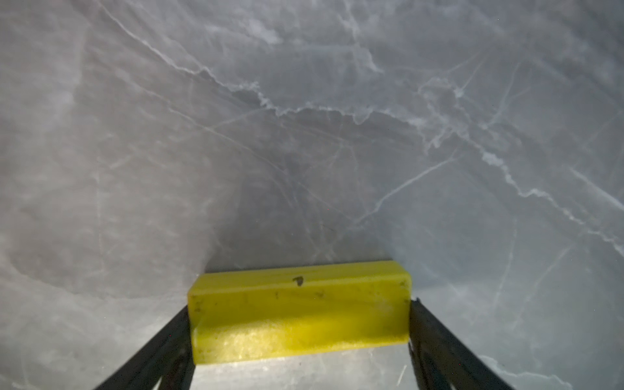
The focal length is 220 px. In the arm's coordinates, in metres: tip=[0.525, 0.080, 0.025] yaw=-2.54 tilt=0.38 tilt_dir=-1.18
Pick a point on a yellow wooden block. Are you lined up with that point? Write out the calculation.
Yellow wooden block: pixel (300, 311)
Where the gripper would land: (306, 315)
Offset right in the picture ≈ -0.003 m
Offset up in the picture ≈ 0.008 m
Picture right, in the arm's axes = (cos(yaw), sin(yaw)) = (cos(-2.54), sin(-2.54)) = (-0.824, -0.566)
Picture up, in the arm's axes = (-sin(yaw), cos(yaw)) = (0.566, -0.824)
Move = offset right × picture right + offset up × picture up = -0.003 × (-0.824, -0.566) + 0.008 × (0.566, -0.824) = (0.007, -0.005) m
New position = tip + move = (0.525, 0.080) + (0.007, -0.005) = (0.532, 0.075) m
Distance to move = √(0.007² + (-0.005)²) = 0.009 m
Lined up (within 0.02 m)? 0.009 < 0.02, so yes
